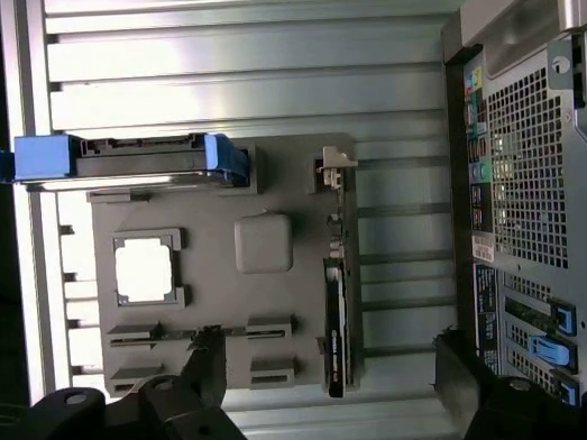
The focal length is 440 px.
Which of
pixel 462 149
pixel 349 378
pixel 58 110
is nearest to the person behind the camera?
pixel 349 378

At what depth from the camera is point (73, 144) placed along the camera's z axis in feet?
0.701

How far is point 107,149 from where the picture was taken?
21.5 centimetres

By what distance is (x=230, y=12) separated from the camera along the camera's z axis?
362 millimetres

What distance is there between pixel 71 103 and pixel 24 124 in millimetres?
42

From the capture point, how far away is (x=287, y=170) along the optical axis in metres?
0.363

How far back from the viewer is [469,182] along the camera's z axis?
13.78 inches

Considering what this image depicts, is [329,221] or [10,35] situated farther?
[10,35]

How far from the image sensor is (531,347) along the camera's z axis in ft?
0.826

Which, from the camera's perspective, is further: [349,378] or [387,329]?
[387,329]

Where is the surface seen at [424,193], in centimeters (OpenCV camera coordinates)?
(11.0, -2.2, 36.6)

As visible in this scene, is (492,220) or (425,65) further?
(425,65)

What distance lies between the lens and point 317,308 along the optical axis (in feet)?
1.211

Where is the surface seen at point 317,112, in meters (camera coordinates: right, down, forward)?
(0.020, -0.089, 0.365)

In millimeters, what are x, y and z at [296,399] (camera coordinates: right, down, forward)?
(3, 152, 378)

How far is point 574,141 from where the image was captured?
21.4cm

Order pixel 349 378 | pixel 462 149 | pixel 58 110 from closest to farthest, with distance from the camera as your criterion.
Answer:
pixel 349 378
pixel 462 149
pixel 58 110

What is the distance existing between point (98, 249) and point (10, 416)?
1.221 metres

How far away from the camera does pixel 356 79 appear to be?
14.26 inches

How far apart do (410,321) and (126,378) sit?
234 millimetres

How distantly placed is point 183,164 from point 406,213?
0.700 ft

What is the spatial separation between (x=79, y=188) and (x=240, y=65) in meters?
0.190

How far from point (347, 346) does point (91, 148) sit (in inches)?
7.69
